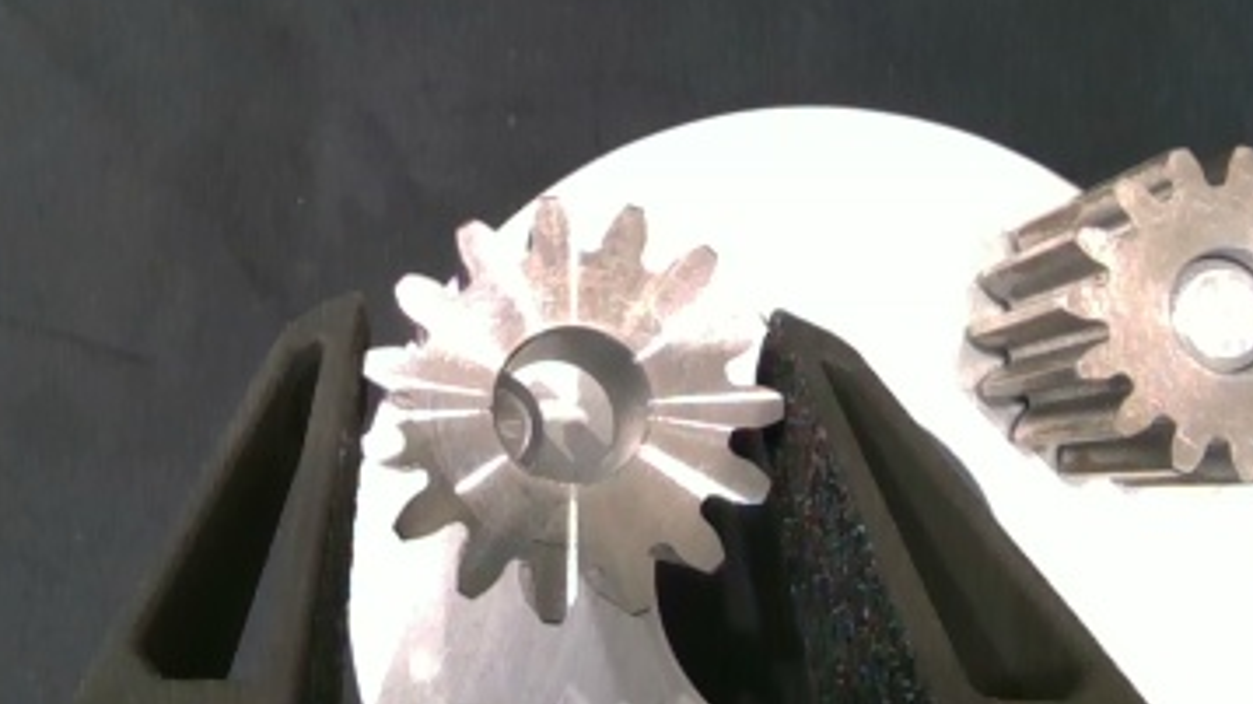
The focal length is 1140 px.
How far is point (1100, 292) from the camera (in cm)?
13.8
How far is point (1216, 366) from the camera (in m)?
0.139
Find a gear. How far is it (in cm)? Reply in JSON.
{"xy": [1177, 334], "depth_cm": 13.9}
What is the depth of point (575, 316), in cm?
11.0
